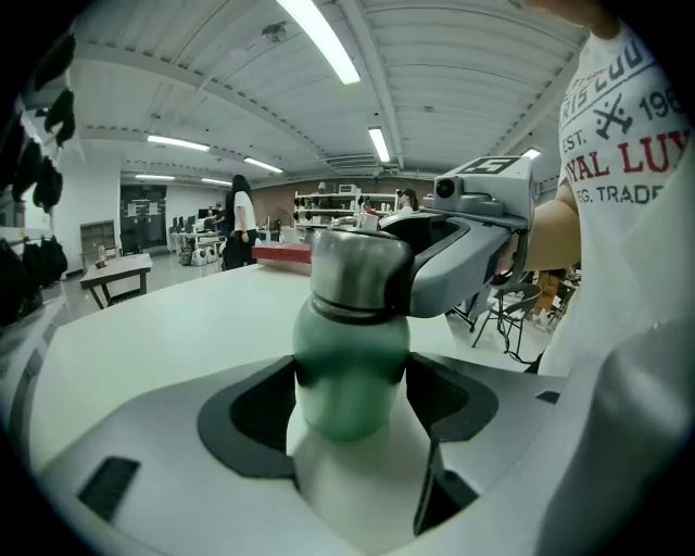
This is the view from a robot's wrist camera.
**Estimate the real-world distance between the spot at pixel (382, 358) and the spot at pixel (357, 161). Use centimetres. Tell me briefly.**
About 471.0 cm, straight-line.

**Could you estimate how far the spot at pixel (395, 173) is from the camera in centimetres? Tell me briefly.**
379.2 cm from the camera.

**How far away from the viewer does the spot at pixel (357, 161) sit in centimetres? Tell me briefly.**
Depth: 370.7 cm.

**Which is farther away in this picture, the spot at pixel (431, 159) or the spot at pixel (382, 358)? Tell me briefly.**
That would be the spot at pixel (431, 159).

**Checking: how far is the spot at pixel (327, 299) from my camera right now in centimetres? Tell me briefly.**
It's about 8.2 cm away.

**How far does the camera sit from the spot at pixel (384, 305) in centimetres? Tell me briefly.**
Estimated at 8.0 cm.

